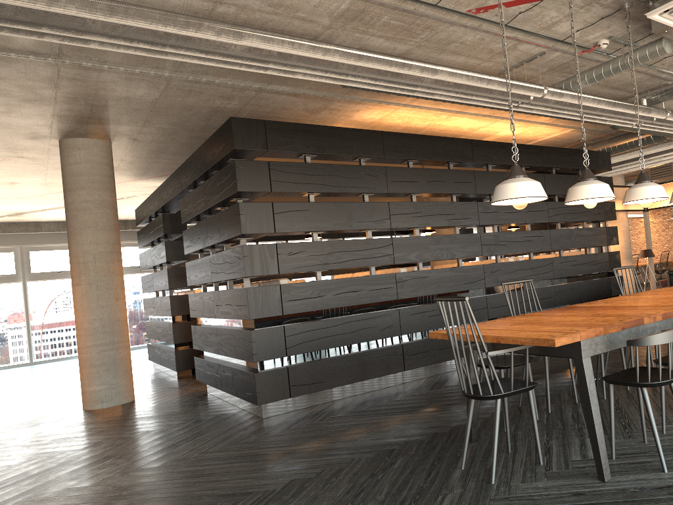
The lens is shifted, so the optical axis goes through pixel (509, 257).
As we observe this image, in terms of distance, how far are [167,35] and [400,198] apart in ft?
25.4

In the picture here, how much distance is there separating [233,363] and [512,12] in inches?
171

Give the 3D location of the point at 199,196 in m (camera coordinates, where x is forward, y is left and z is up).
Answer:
(5.98, 3.40, 0.67)

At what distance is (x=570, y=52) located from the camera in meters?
5.16

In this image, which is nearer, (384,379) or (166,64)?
(166,64)

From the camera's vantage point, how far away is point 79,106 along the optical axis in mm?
5259

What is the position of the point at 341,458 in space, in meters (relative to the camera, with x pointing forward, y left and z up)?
(3.64, 1.12, -1.34)

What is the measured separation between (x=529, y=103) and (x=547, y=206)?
2.38m

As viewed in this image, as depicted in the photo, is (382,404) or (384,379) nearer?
(382,404)

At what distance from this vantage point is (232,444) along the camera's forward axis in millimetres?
4227

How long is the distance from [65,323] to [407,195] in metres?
11.2

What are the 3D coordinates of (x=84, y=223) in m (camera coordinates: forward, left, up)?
(6.24, 4.86, 0.39)

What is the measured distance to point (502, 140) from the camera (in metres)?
8.54

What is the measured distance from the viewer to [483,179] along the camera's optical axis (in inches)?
268

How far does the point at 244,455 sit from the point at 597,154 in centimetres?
619

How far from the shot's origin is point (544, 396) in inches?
187

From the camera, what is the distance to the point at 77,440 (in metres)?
4.84

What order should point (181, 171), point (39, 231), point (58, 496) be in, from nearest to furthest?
point (58, 496), point (181, 171), point (39, 231)

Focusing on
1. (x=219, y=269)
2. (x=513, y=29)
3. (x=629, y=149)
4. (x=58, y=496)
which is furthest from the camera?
(x=629, y=149)

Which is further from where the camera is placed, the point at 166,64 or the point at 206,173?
the point at 206,173

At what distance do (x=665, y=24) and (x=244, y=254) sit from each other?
4.04 meters

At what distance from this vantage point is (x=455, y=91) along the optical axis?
185 inches

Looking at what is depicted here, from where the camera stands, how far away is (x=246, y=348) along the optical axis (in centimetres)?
504
